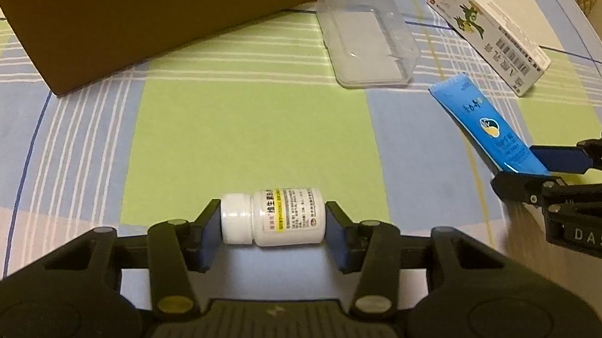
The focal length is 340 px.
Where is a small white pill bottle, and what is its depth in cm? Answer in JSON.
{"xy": [273, 215], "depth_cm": 14.2}
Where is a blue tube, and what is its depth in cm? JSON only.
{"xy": [459, 95], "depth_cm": 22.4}
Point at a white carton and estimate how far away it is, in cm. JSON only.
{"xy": [466, 7], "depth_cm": 24.9}
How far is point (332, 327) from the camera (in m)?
0.054
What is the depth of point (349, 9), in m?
0.259
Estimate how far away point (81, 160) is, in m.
0.178
